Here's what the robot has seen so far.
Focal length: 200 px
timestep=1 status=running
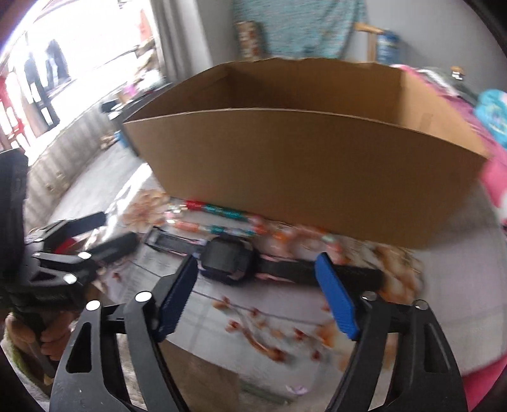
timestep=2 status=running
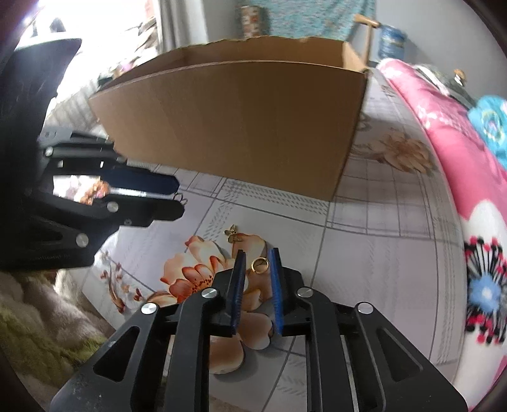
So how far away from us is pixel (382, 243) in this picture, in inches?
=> 5.0 inches
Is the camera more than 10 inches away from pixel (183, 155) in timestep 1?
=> nope
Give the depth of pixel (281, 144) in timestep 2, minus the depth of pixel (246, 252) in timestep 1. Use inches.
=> -1.2 inches
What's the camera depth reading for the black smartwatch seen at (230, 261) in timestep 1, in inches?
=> 6.1 inches
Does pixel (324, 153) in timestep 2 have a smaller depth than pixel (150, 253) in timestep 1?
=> yep
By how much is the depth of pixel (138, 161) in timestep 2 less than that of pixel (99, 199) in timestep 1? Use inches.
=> 34.6 inches
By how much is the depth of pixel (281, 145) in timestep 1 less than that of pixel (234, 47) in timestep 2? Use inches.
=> 4.7 inches
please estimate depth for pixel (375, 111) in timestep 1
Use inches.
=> 9.7 inches
